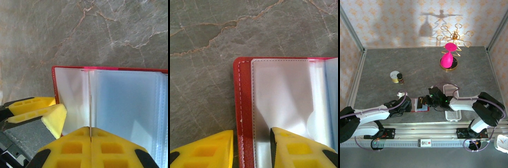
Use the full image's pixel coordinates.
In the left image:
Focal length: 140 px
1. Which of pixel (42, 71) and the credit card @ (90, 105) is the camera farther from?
Pixel (42, 71).
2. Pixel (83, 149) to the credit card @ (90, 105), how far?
Approx. 3.0 inches.
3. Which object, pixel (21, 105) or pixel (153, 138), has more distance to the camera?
Pixel (21, 105).
